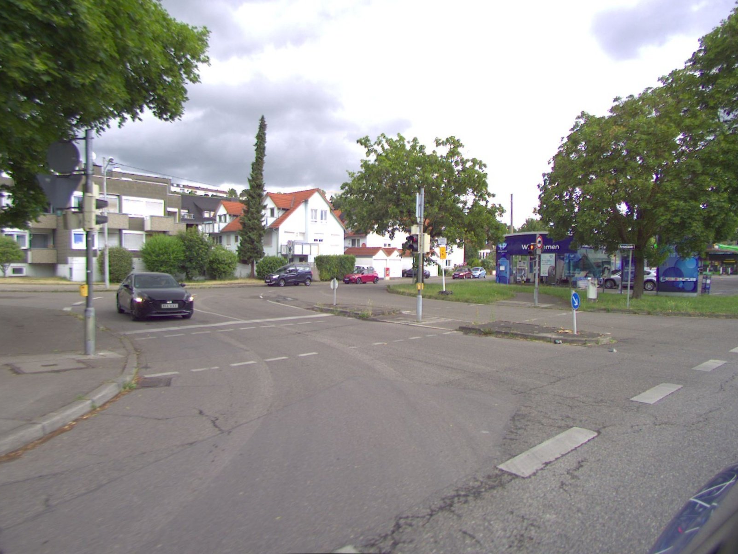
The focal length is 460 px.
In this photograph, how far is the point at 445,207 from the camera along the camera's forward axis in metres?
33.3

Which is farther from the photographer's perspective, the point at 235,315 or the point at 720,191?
the point at 720,191

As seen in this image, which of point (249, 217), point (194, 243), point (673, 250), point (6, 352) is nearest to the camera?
point (6, 352)

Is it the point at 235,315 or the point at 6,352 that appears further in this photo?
the point at 235,315

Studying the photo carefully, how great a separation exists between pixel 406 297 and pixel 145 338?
617 inches

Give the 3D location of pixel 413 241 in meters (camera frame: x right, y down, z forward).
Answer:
(1.41, -1.09, 14.63)

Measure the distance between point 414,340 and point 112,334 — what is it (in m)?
7.15

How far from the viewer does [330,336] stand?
432 inches

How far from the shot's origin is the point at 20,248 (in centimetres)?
3550

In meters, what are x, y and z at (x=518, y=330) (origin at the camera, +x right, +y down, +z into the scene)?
(3.74, 1.30, 11.88)

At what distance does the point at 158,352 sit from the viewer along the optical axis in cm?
859

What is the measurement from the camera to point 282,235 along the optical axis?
1981 inches

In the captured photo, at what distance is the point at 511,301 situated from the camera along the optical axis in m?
22.4

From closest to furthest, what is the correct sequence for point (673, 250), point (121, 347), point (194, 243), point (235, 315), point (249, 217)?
point (121, 347), point (235, 315), point (673, 250), point (194, 243), point (249, 217)

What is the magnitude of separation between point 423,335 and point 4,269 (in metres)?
35.3

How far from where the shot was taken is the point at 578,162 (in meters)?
21.4

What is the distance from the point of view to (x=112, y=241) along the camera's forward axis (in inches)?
1425

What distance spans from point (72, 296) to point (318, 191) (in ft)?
110

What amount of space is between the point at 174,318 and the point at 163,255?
2319 cm

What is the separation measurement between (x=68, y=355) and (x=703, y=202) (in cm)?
2138

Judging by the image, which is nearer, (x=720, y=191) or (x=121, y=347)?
(x=121, y=347)

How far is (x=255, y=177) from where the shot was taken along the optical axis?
42529mm

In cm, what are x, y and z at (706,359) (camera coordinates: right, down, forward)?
(614, 144, 884)
